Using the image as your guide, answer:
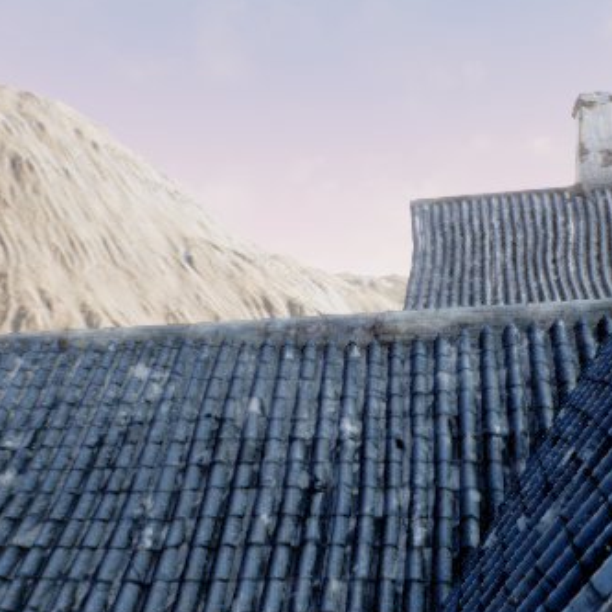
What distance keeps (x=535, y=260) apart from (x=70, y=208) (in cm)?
7189

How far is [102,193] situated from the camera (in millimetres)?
83878

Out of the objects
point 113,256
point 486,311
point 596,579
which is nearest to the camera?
point 596,579

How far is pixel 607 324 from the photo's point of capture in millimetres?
4268

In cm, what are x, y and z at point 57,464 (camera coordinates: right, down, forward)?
(-187, 125, 487)

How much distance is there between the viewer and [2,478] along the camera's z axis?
495cm

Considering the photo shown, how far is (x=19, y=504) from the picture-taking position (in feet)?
15.6

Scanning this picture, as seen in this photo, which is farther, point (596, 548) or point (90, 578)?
point (90, 578)

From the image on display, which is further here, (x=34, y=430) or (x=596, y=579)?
(x=34, y=430)

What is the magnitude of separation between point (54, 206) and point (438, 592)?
3060 inches

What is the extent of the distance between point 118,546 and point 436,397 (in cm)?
246

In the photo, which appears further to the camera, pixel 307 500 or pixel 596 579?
pixel 307 500

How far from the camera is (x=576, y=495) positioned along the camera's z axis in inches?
90.7

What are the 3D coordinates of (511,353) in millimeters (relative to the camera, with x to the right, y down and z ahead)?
(1604, 375, 4336)

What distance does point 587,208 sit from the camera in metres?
13.2

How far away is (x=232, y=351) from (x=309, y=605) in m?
2.26

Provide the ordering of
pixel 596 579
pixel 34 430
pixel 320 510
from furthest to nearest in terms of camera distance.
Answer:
pixel 34 430 → pixel 320 510 → pixel 596 579

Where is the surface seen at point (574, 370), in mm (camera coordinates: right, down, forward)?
(2018, 486, 4119)

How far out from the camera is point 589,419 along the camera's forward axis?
2.95 meters

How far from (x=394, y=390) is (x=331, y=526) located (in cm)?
112

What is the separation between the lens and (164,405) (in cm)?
493

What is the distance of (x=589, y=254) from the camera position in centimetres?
1230

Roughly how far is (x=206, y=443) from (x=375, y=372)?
1.40m
